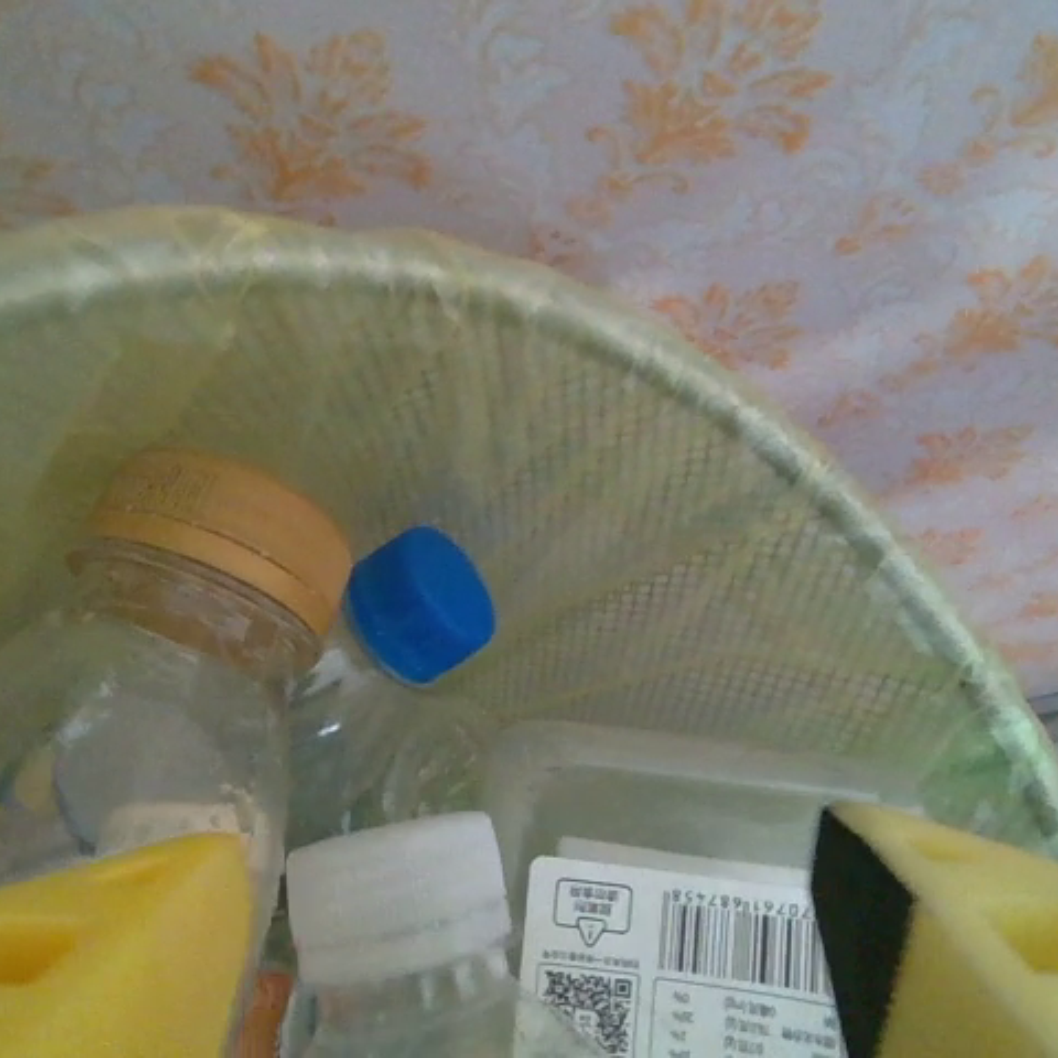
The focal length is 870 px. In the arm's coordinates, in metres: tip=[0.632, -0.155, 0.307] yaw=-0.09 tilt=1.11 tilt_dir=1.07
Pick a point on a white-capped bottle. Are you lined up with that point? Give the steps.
White-capped bottle: pixel (400, 909)
Spot straight below the gripper: (393, 881)
Offset right in the picture ≈ 0.002 m
Offset up in the picture ≈ -0.003 m
Picture right, in the arm's axes = (cos(yaw), sin(yaw)) = (cos(-0.09), sin(-0.09)) = (0.996, -0.090)
Picture up, in the arm's axes = (-sin(yaw), cos(yaw)) = (0.090, 0.996)
Move = offset right × picture right + offset up × picture up = 0.002 × (0.996, -0.090) + (-0.003) × (0.090, 0.996) = (0.002, -0.003) m
Target = tip + move = (0.632, -0.155) + (0.002, -0.003) = (0.634, -0.158) m
Distance to move = √(0.002² + (-0.003)²) = 0.004 m
Lined up (within 0.02 m)? 0.004 < 0.02, so yes
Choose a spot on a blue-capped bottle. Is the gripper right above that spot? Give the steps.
Blue-capped bottle: pixel (419, 605)
Spot straight below the gripper: (393, 881)
Offset right in the picture ≈ 0.025 m
Offset up in the picture ≈ 0.060 m
Picture right, in the arm's axes = (cos(yaw), sin(yaw)) = (cos(-0.09), sin(-0.09)) = (0.996, -0.090)
Picture up, in the arm's axes = (-sin(yaw), cos(yaw)) = (0.090, 0.996)
Move = offset right × picture right + offset up × picture up = 0.025 × (0.996, -0.090) + 0.060 × (0.090, 0.996) = (0.030, 0.058) m
Target = tip + move = (0.632, -0.155) + (0.030, 0.058) = (0.662, -0.097) m
Distance to move = √(0.030² + 0.058²) = 0.065 m
Lined up (within 0.02 m)? 0.065 ≥ 0.02, so no
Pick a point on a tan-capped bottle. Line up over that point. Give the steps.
Tan-capped bottle: pixel (214, 543)
Spot straight below the gripper: (393, 881)
Offset right in the picture ≈ -0.027 m
Offset up in the picture ≈ 0.047 m
Picture right, in the arm's axes = (cos(yaw), sin(yaw)) = (cos(-0.09), sin(-0.09)) = (0.996, -0.090)
Picture up, in the arm's axes = (-sin(yaw), cos(yaw)) = (0.090, 0.996)
Move = offset right × picture right + offset up × picture up = -0.027 × (0.996, -0.090) + 0.047 × (0.090, 0.996) = (-0.023, 0.049) m
Target = tip + move = (0.632, -0.155) + (-0.023, 0.049) = (0.609, -0.106) m
Distance to move = √((-0.023)² + 0.049²) = 0.054 m
Lined up before moving (within 0.02 m)? 0.054 ≥ 0.02, so no
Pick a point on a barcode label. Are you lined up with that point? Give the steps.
Barcode label: pixel (704, 937)
Spot straight below the gripper: (393, 881)
Offset right in the picture ≈ 0.071 m
Offset up in the picture ≈ -0.003 m
Picture right, in the arm's axes = (cos(yaw), sin(yaw)) = (cos(-0.09), sin(-0.09)) = (0.996, -0.090)
Picture up, in the arm's axes = (-sin(yaw), cos(yaw)) = (0.090, 0.996)
Move = offset right × picture right + offset up × picture up = 0.071 × (0.996, -0.090) + (-0.003) × (0.090, 0.996) = (0.070, -0.009) m
Target = tip + move = (0.632, -0.155) + (0.070, -0.009) = (0.702, -0.164) m
Distance to move = √(0.070² + (-0.009)²) = 0.071 m
Lined up (within 0.02 m)? 0.071 ≥ 0.02, so no
